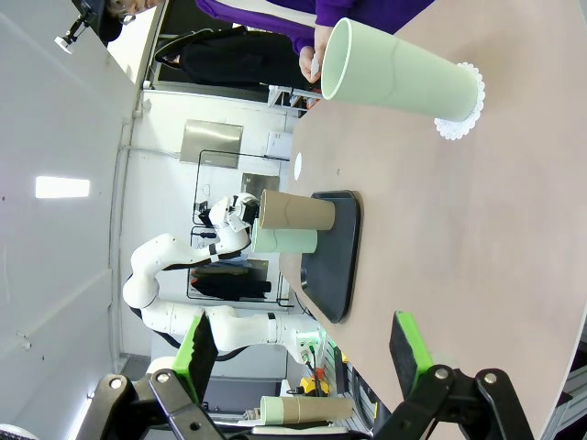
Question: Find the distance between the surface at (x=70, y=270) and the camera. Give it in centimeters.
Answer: around 273.2 centimeters

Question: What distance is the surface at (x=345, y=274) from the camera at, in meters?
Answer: around 0.620 meters

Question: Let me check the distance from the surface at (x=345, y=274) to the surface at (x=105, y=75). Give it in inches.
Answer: around 145.7 inches

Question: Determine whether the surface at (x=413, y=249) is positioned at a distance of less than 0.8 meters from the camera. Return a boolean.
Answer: true

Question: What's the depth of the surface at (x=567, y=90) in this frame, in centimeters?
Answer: around 19.0 centimeters

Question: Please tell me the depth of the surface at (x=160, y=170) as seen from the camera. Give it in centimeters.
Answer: around 427.1 centimeters

